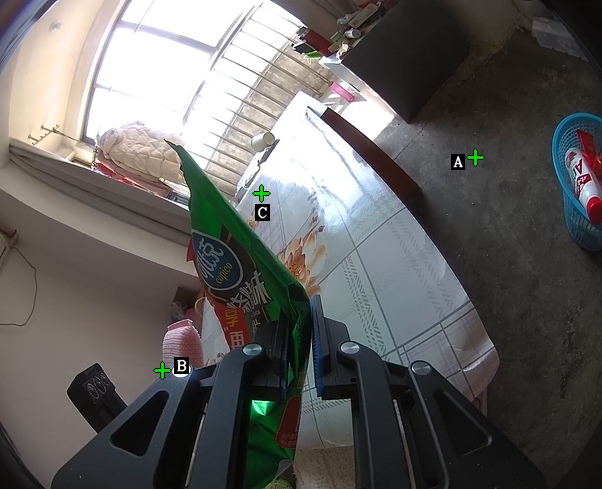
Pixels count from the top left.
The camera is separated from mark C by 49.9 centimeters.
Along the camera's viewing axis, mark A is 53.5 centimeters out.
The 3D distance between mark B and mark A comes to 214.4 centimeters.
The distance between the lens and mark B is 134.3 centimeters.
